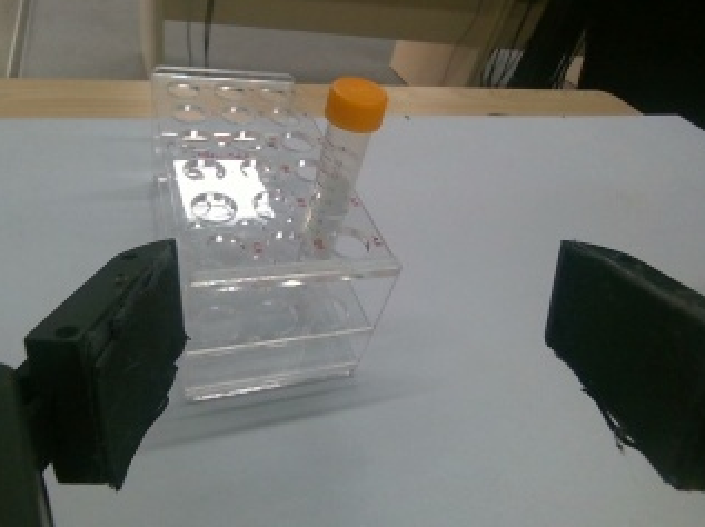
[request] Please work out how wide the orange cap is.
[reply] 1.9 cm
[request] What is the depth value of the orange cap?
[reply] 16.3 cm
